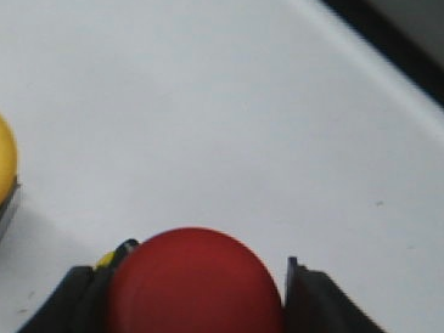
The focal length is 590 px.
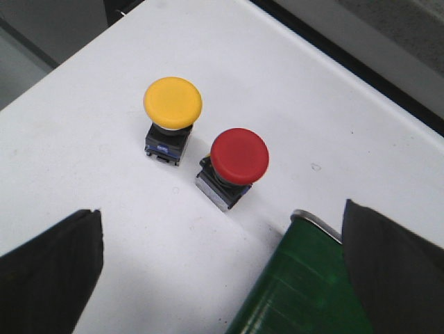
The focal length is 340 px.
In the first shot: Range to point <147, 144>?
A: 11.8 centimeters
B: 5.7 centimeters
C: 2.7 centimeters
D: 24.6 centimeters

D

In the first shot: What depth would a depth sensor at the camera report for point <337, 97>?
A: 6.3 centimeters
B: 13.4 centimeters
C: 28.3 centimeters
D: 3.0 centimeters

C

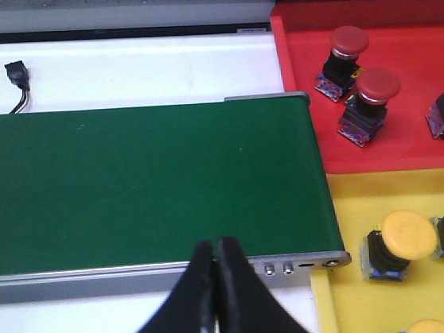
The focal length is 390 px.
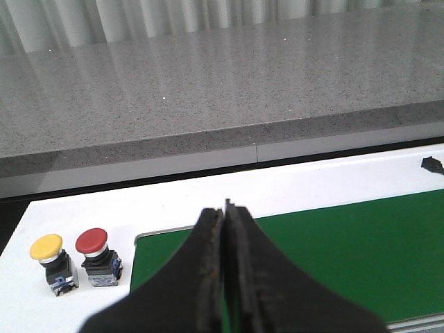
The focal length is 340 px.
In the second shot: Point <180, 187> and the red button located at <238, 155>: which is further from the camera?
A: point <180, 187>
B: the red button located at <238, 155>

A

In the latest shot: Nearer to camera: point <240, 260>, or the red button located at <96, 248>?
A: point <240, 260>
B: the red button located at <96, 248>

A

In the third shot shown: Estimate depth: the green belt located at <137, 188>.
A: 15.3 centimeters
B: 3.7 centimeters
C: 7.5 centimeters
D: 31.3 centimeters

D

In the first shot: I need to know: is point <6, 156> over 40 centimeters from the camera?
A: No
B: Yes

A

